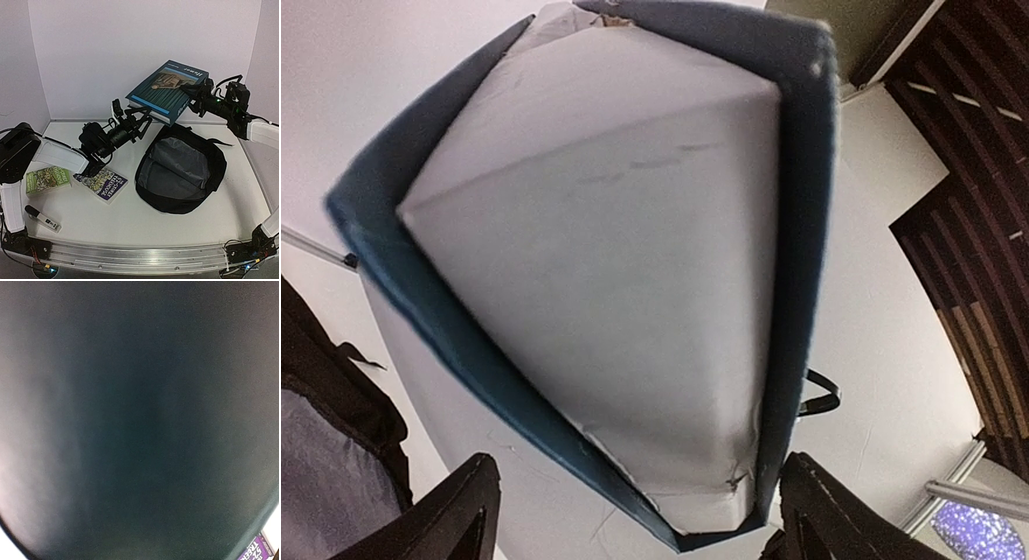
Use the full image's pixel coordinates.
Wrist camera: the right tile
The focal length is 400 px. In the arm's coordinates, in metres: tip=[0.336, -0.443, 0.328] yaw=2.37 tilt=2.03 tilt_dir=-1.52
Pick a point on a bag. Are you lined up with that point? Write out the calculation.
Bag: pixel (316, 391)
Spot straight below the gripper: (636, 480)
Error right in the image: about -0.169 m
Error up in the image: about 0.144 m
Image right, in the arm's axes = (cos(yaw), sin(yaw)) = (cos(2.37), sin(2.37)) = (-0.717, 0.697)
Image up, in the arm's axes = (-sin(yaw), cos(yaw)) = (-0.697, -0.717)
Move = error right * image right + error up * image up = -0.169 * (-0.717, 0.697) + 0.144 * (-0.697, -0.717) = (0.021, -0.221) m
Target = tip + move = (0.336, -0.443) + (0.021, -0.221) = (0.357, -0.664) m
Distance to move = sqrt(0.021^2 + (-0.221)^2) = 0.222 m
Lined up (within 0.02 m)? 0.222 >= 0.02, so no
